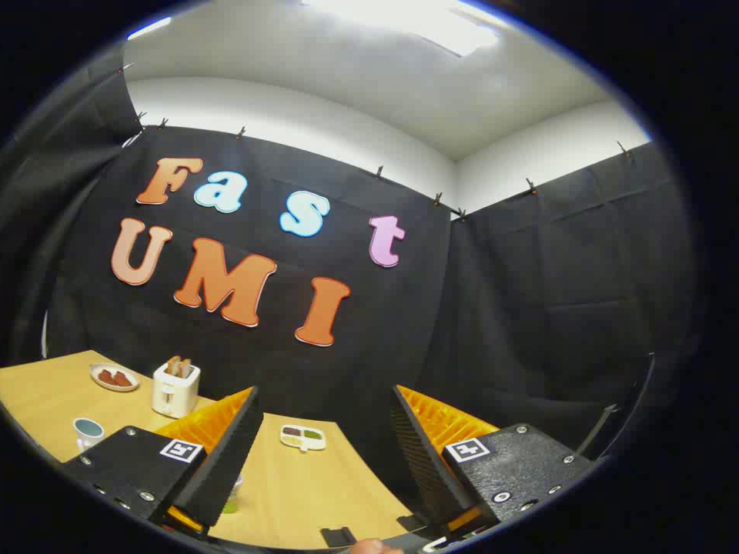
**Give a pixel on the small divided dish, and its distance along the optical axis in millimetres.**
(x=302, y=437), 629 mm

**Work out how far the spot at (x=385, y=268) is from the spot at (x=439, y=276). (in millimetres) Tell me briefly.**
About 301 mm.

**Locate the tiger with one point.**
I can't answer that: there isn't a tiger in the photo.

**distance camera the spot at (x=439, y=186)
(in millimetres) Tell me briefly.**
The depth is 1705 mm.

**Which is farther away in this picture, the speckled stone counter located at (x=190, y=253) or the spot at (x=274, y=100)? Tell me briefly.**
This image doesn't seem to have a speckled stone counter in it.

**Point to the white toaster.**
(x=175, y=388)

